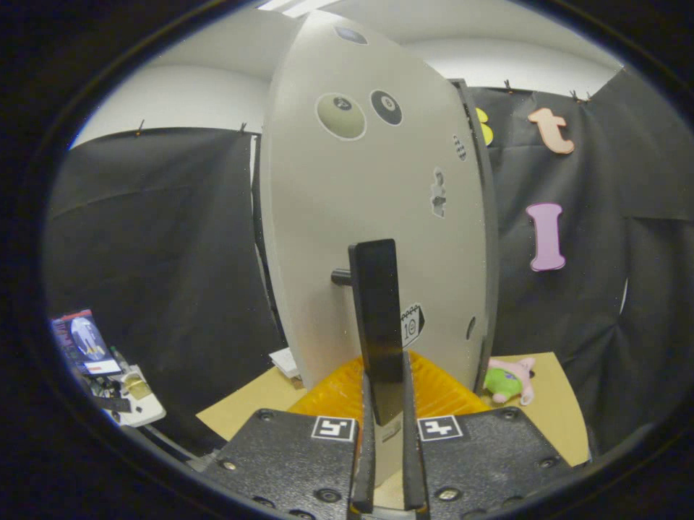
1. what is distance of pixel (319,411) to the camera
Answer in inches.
3.4 in
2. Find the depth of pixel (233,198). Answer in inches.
45.9 in
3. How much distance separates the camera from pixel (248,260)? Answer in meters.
1.212 m
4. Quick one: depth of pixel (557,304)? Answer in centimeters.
66.9 cm
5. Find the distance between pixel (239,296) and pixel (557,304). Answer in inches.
59.6 in
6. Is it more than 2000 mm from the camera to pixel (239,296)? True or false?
false
